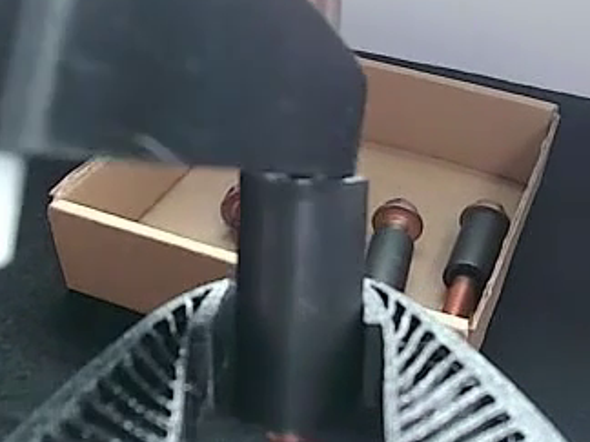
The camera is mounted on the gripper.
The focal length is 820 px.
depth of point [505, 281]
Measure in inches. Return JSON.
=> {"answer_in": 13.0}
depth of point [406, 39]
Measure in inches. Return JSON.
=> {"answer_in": 18.6}
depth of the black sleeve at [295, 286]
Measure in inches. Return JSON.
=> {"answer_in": 4.5}
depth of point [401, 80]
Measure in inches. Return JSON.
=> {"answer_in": 14.9}
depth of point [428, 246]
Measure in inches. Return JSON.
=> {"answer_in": 13.4}
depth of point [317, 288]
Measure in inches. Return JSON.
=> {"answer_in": 4.5}
